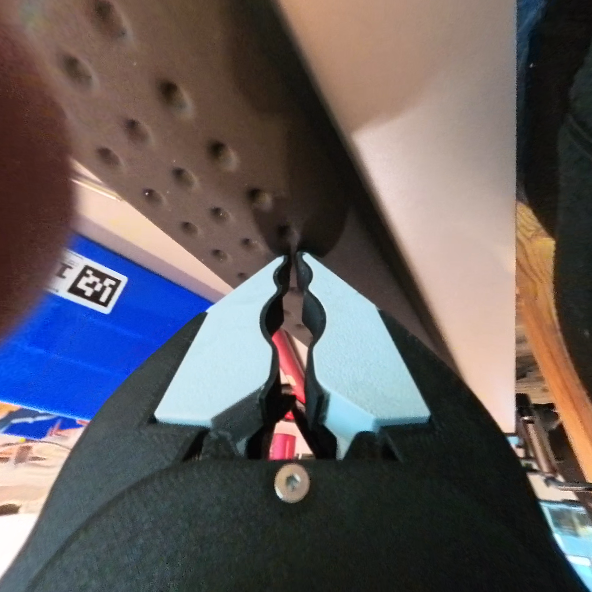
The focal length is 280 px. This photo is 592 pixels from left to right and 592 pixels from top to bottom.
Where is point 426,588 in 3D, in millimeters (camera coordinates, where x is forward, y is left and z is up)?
(40, -18, -40)

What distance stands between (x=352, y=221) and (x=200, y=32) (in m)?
0.084

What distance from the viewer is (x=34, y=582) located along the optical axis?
0.043 m

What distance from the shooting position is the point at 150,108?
0.310 feet

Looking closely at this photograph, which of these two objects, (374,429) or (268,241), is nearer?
(374,429)

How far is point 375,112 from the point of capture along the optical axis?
0.354 feet

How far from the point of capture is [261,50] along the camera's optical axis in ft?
0.269

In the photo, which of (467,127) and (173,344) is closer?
(173,344)

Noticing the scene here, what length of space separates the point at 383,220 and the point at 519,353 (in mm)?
2775

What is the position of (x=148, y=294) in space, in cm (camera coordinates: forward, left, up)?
(19.8, 10.4, 0.2)

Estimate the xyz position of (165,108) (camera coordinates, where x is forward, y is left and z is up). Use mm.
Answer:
(94, 45, 64)

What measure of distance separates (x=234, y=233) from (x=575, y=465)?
2.457 metres

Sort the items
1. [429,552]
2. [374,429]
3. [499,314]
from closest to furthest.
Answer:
1. [429,552]
2. [374,429]
3. [499,314]

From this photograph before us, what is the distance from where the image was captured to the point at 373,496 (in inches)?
1.91

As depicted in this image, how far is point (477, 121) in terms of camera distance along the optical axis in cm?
10.7

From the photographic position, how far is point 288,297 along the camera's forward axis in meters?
0.181

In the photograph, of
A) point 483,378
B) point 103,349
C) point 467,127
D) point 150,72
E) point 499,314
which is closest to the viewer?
point 150,72

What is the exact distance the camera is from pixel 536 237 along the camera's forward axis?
798 mm

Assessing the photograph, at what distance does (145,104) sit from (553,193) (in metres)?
0.162

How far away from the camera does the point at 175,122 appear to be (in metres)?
0.097

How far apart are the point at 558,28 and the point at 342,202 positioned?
0.296 ft

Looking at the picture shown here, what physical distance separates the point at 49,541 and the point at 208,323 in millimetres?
55

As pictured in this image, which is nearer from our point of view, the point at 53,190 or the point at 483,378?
the point at 53,190
